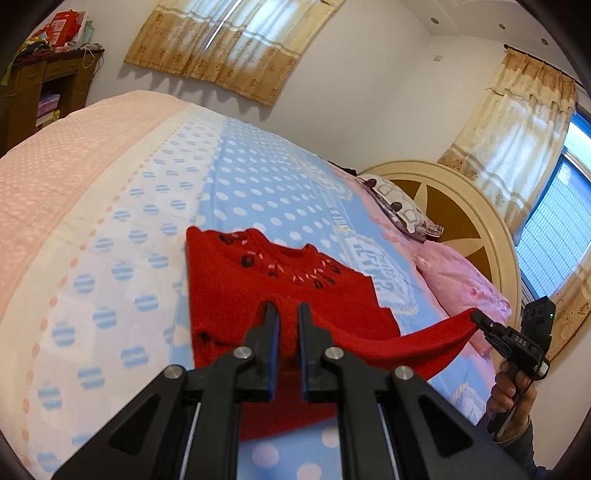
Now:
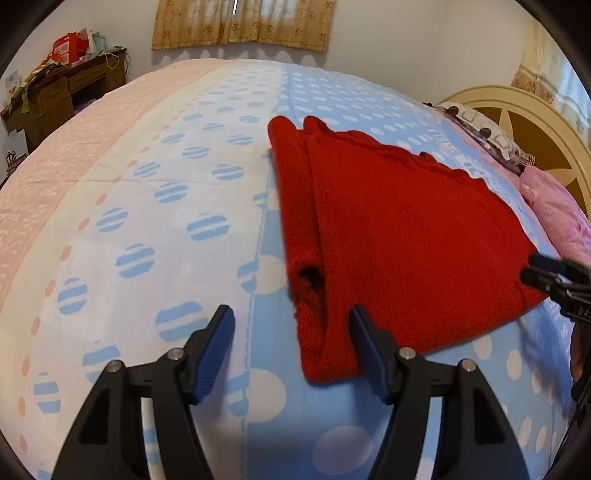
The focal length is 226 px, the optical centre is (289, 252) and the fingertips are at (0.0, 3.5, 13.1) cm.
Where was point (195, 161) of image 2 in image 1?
[137, 246]
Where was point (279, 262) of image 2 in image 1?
[185, 330]
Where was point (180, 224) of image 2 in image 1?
[130, 298]
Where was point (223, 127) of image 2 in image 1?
[158, 211]
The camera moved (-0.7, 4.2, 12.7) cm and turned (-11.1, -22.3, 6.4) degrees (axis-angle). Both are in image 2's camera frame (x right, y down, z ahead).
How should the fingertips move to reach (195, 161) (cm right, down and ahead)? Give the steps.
Same point in image 1: (137, 246)
Lens distortion: too large to triangulate
Estimated depth ≈ 20.1 cm
Right of the camera ≈ -9.5 cm
Down from the camera ≈ -9.1 cm
Offset = (right, down, depth) − fingertips = (-9.5, -9.1, 20.1) − (0.0, 3.5, 13.1) = (-9.5, -12.6, 7.0) cm
Between the fingers? no
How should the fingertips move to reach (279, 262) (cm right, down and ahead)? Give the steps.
Same point in image 1: (185, 330)
Lens distortion: too large to triangulate
Estimated depth ≈ 14.3 cm
Right of the camera = (x − centre x) × depth / focal length = (279 − 289) × 14.3 / 226 = -0.6 cm
Down from the camera = (y − centre y) × depth / focal length = (262 − 252) × 14.3 / 226 = 0.6 cm
Offset = (right, down, depth) − fingertips = (-0.6, 0.6, 14.3) − (0.0, 3.5, 13.1) = (-0.6, -2.9, 1.2) cm
Between the fingers? no
